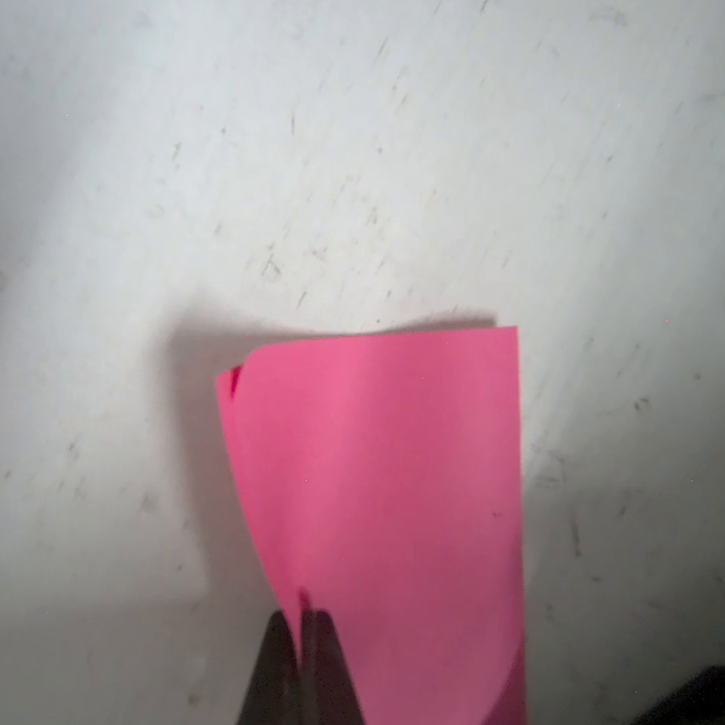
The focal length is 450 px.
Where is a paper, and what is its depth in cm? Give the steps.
Location: (381, 503)
Endpoints: (262, 563), (522, 556)
Span in pixels = sqrt((522 - 262)**2 + (563 - 556)**2) = 260 px
Real span ~ 5.4 cm
Distance = focal length * real span / span in pixels = 450 * 5.4 / 260 = 9.3 cm
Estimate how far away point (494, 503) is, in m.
0.093
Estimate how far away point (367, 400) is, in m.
0.088
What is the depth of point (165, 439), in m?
0.086
